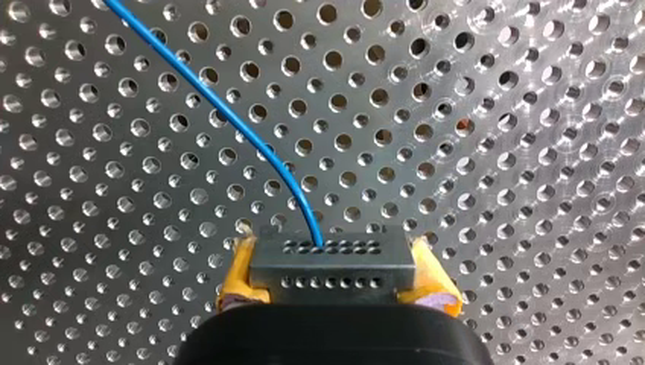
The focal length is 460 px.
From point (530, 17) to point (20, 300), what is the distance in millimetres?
314

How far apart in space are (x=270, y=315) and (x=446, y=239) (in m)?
0.186

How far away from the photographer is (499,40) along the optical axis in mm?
210

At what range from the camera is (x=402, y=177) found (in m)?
0.236

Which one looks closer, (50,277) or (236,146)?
(236,146)

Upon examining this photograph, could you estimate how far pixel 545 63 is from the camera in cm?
21.2

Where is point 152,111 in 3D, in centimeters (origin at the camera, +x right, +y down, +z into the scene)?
(-8.4, -4.1, 22.6)

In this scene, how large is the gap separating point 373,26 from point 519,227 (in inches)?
5.12

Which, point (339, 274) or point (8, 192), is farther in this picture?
point (8, 192)

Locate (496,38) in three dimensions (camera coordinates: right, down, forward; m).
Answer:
(0.078, -0.071, 0.209)

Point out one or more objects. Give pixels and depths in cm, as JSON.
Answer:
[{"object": "connector", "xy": [332, 263], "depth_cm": 11.1}]

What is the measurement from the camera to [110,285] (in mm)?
267

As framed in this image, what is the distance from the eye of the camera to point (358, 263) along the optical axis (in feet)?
0.365

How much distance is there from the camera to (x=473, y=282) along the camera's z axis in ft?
0.852

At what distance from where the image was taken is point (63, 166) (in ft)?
0.783

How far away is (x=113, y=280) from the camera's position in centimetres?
26.6

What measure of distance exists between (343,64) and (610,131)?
0.445ft

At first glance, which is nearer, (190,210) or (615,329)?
(190,210)
